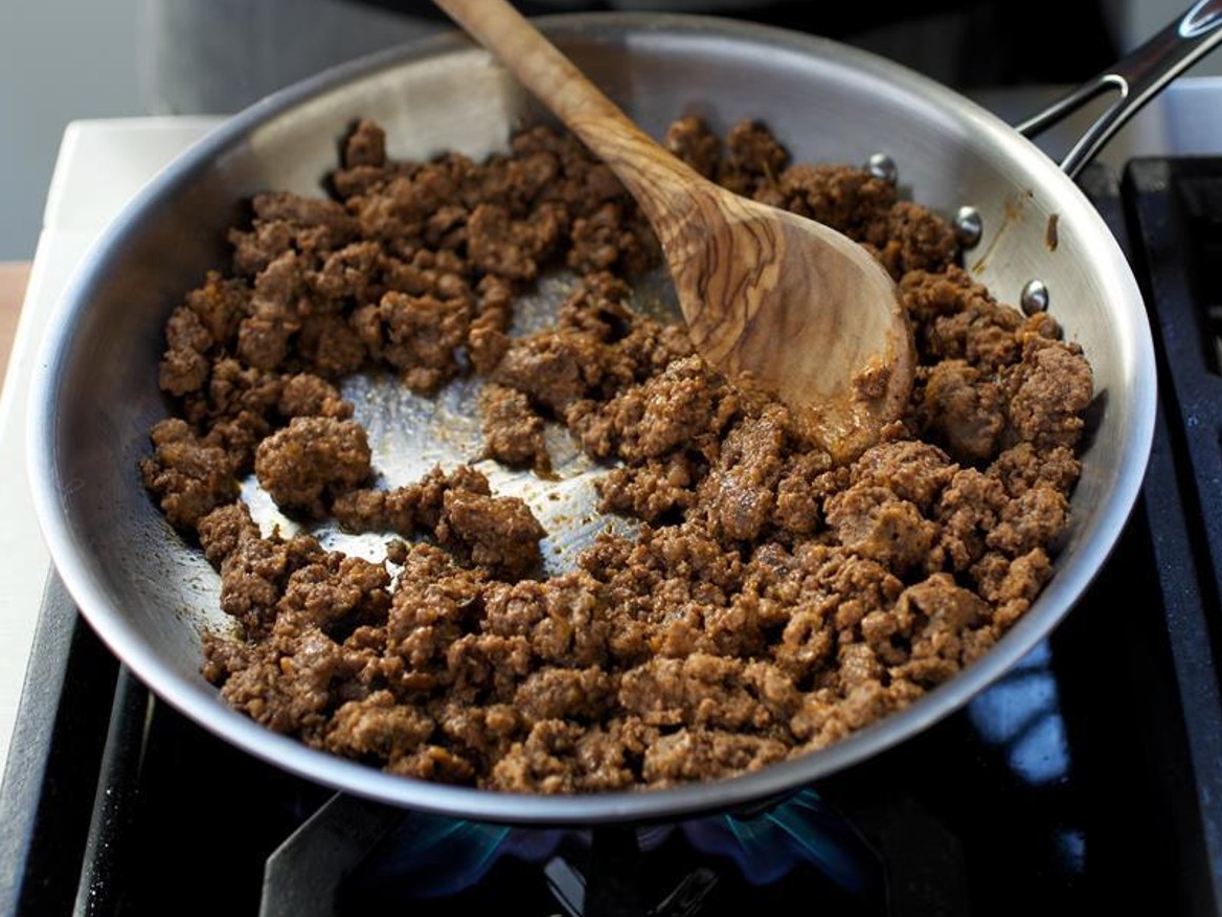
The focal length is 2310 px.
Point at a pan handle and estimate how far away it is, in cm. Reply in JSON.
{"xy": [1150, 68], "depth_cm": 63.6}
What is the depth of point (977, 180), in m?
0.659
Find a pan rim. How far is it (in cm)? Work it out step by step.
Pixel: (611, 801)
Opposite edges: (36, 509), (1150, 420)
Apparent size = √((1150 - 36)² + (509 - 420)²) = 1118 px
Physical size ≈ 26.4 cm
Depth = focal length · physical size / apparent size = 2310 · 26.4 / 1118 = 54.5 cm
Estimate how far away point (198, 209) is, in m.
0.667
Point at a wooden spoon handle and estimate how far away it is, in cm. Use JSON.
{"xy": [508, 37], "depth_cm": 67.2}
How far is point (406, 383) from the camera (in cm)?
66.3
